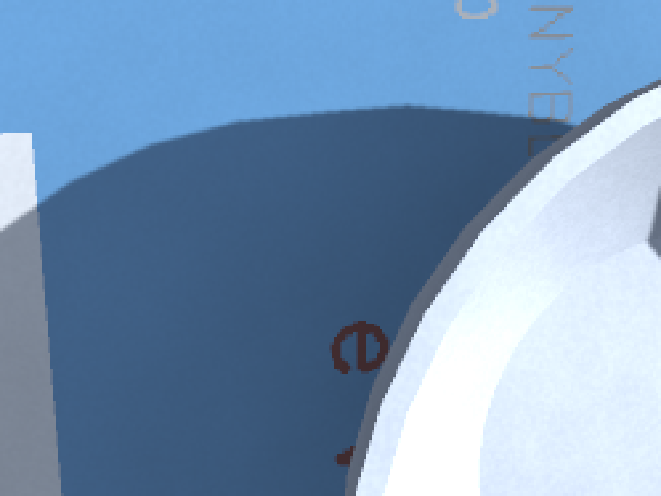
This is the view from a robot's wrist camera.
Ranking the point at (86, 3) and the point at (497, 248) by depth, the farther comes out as the point at (86, 3).
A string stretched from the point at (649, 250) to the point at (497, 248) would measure 0.050 m.
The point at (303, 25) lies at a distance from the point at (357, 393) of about 0.049 m.
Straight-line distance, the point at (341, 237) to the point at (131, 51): 0.035 m.
